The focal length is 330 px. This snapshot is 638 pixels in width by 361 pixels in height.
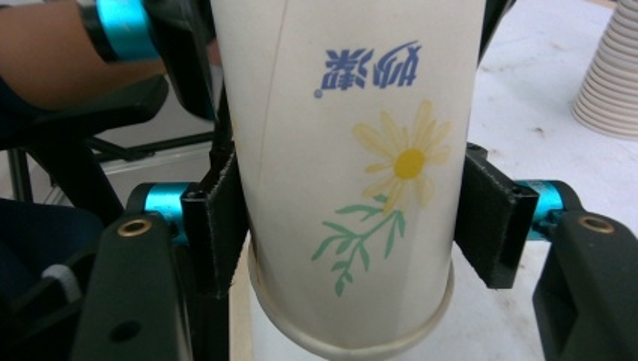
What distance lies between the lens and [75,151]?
37.7cm

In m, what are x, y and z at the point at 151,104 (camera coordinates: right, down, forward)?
(-0.176, -0.081, 0.344)

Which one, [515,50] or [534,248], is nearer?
[534,248]

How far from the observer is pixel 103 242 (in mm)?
66

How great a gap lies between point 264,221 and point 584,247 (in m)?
0.070

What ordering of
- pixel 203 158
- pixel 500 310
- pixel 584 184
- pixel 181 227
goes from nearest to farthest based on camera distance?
1. pixel 181 227
2. pixel 500 310
3. pixel 584 184
4. pixel 203 158

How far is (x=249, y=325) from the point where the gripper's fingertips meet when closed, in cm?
12.3

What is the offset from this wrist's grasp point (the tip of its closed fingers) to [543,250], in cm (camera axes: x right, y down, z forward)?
(13.0, 3.4, 8.6)

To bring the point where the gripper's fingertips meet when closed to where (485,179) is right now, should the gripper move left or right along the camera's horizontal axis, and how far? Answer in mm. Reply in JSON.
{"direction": "right", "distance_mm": 37}

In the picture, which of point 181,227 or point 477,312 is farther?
point 477,312

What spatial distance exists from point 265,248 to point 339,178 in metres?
0.032

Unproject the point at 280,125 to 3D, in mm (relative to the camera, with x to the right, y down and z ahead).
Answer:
(-8, -12, 70)

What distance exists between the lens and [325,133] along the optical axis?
68 mm

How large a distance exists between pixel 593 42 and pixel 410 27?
1.487ft

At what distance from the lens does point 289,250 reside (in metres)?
0.083

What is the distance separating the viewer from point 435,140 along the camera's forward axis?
73mm

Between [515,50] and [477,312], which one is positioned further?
[515,50]

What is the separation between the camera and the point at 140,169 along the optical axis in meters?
1.390

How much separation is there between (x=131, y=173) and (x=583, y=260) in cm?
155.9

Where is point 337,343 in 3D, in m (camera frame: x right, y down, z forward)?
(0.006, 0.046, 0.091)

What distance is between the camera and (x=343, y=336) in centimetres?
9.0

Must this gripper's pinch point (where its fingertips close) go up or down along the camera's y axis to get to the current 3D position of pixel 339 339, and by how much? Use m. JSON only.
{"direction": "down", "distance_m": 0.036}

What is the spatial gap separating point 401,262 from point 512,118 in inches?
10.89

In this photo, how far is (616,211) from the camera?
21.1 centimetres

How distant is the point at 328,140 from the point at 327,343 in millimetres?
59

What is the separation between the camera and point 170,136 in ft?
5.152

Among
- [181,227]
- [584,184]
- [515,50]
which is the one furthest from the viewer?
[515,50]
